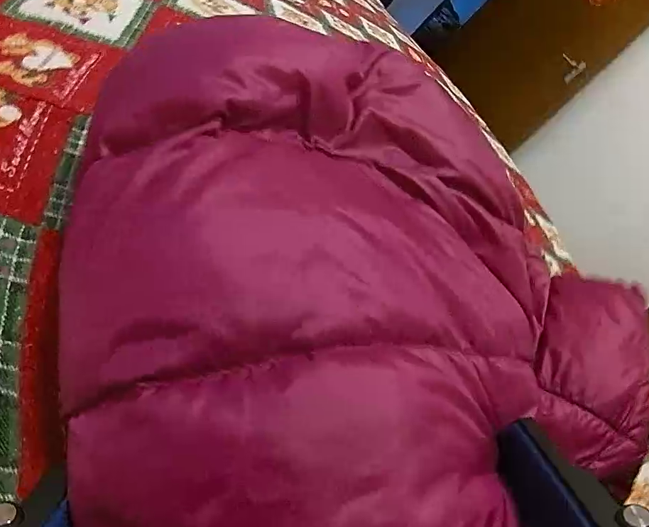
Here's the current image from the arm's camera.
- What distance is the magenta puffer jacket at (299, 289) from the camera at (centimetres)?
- 8.2 cm or so.
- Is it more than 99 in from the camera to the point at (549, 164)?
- nope
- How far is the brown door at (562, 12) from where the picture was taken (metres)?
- Around 1.842 m.
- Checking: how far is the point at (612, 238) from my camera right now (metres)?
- 1.606 m.
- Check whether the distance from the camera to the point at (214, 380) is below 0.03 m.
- nope
